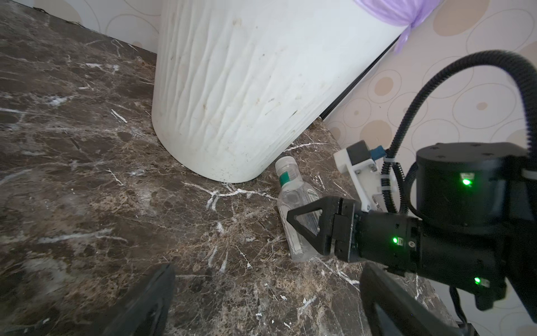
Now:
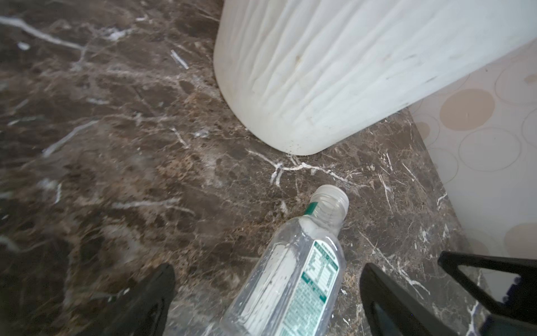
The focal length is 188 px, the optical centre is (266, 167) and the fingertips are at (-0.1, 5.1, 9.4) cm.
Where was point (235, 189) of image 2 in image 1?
[170, 216]
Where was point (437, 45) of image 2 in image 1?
[282, 92]
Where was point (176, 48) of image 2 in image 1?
[116, 107]
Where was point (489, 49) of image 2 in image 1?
[315, 92]
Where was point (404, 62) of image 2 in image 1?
[269, 103]
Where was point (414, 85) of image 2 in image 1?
[287, 117]
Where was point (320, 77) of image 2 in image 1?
[223, 118]
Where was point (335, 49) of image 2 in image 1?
[225, 99]
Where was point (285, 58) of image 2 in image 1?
[196, 107]
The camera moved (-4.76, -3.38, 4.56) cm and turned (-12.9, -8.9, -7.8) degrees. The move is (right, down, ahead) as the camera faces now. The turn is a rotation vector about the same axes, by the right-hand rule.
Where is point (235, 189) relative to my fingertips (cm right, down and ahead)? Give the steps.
In image 1: (170, 216)
Lens distortion: small
Without the rotation = (170, 216) rotated by (12.9, 8.9, 7.8) degrees = (204, 161)
Parallax in x = 204 - 235 = -31 px
Pixels from centre = 204 - 266 = -62 px
Depth = (focal length × move right - pixels from centre × move ahead) / parallax = (188 × (-4.76) - (-62) × 4.56) / (-31) = (-894.88 - (-282.72)) / (-31) = -612.16 / (-31) = 19.7 cm
Right of the camera ≈ -3.2 cm
Down from the camera ≈ 2.1 cm
From the fingertips = (right, down, depth) - fingertips = (-3.2, 2.1, 19.7) - (-0.1, 5.1, 9.4) = (-3.1, -3.0, 10.3) cm
Between the fingers? no
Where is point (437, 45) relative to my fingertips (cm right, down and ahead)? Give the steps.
In image 1: (282, 92)
Lens distortion: small
Without the rotation = (282, 92) rotated by (12.9, 8.9, 7.8) degrees = (331, 39)
Parallax in x = 331 - 437 = -106 px
Pixels from centre = 331 - 266 = 65 px
Depth = (focal length × move right - pixels from centre × move ahead) / parallax = (188 × (-4.76) - 65 × 4.56) / (-106) = (-894.88 - 296.4) / (-106) = -1191.28 / (-106) = 11.2 cm
Right of the camera ≈ 10.2 cm
Down from the camera ≈ -6.8 cm
From the fingertips = (right, down, depth) - fingertips = (10.2, -6.8, 11.2) - (-0.1, 5.1, 9.4) = (10.3, -11.9, 1.8) cm
Between the fingers? no
